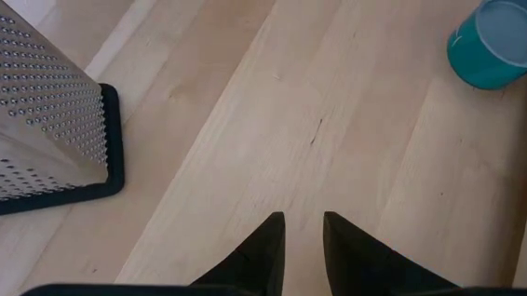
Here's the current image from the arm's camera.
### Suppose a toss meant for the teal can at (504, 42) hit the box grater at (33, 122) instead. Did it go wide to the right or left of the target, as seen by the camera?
Left

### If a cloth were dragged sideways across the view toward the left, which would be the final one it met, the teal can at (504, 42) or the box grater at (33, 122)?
The box grater

